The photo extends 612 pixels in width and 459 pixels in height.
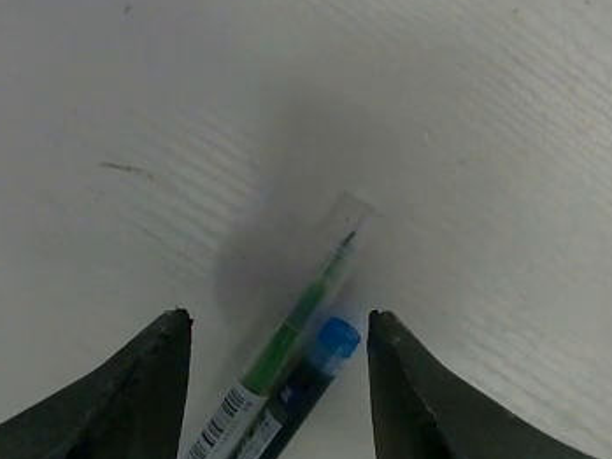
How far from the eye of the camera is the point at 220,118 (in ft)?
0.515

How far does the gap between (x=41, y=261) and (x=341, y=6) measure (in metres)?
0.096

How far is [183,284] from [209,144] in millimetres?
36

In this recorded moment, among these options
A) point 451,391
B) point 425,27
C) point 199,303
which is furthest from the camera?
point 199,303

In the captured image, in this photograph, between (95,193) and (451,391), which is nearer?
(451,391)

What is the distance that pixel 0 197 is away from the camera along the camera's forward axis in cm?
16.9

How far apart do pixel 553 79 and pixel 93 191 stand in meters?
0.109

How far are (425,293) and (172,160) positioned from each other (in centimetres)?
6.7

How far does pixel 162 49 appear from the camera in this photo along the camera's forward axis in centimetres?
15.4

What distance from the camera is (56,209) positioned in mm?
168

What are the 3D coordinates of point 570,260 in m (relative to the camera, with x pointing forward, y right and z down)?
(0.156, 0.061, 0.007)

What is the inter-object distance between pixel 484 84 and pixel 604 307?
2.34 inches

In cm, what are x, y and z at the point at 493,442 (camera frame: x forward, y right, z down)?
(7.9, 2.2, 2.5)

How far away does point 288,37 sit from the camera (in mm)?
150

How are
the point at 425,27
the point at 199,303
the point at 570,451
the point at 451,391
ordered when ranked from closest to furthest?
the point at 570,451 < the point at 451,391 < the point at 425,27 < the point at 199,303

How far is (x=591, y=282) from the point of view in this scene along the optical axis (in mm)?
157

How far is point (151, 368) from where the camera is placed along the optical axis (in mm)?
108

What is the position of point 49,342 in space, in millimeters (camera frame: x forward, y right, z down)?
(178, -66, 29)

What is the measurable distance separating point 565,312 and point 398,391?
0.253 ft

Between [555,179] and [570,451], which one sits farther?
[555,179]

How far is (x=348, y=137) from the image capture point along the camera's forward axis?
0.507 feet

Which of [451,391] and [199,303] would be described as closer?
[451,391]

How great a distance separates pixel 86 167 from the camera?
164 millimetres
